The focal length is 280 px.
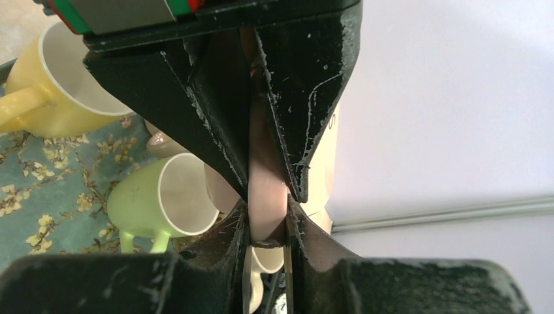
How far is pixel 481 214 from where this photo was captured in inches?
29.63

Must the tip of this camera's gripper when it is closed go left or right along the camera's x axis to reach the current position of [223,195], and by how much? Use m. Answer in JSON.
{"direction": "left", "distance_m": 0.022}

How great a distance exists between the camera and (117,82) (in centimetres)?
6.8

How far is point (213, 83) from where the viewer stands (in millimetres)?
78

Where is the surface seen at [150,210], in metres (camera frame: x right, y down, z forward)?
(-0.112, 0.045, 0.250)

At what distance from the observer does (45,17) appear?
297 mm

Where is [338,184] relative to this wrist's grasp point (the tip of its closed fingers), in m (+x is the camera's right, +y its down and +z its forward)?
(0.186, 0.057, 0.699)

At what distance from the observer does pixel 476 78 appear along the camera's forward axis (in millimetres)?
578

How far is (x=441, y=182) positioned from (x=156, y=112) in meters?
0.830

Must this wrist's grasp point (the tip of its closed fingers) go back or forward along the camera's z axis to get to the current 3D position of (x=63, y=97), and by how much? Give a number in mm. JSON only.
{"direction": "forward", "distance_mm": 48}

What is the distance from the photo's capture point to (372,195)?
84.1cm

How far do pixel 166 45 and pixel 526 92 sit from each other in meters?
0.745

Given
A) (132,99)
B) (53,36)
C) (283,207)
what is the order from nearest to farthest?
(132,99), (283,207), (53,36)

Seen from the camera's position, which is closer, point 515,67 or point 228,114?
point 228,114

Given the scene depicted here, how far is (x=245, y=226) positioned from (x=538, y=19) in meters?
0.674

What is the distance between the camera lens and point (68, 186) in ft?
0.902

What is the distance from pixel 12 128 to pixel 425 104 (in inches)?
27.45

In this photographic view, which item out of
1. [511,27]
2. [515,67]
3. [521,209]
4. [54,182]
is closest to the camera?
[54,182]

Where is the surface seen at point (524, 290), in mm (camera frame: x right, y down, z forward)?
(525, 278, 594)

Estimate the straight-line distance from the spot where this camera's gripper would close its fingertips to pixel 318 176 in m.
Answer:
0.028

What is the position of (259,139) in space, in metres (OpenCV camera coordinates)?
(-0.007, -0.007, 0.106)

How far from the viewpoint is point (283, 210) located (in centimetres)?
10.8

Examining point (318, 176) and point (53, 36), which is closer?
point (318, 176)

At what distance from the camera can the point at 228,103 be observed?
0.088m

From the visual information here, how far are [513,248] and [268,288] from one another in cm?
61.8

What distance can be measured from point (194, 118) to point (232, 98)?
1.8 cm

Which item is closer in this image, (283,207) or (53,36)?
(283,207)
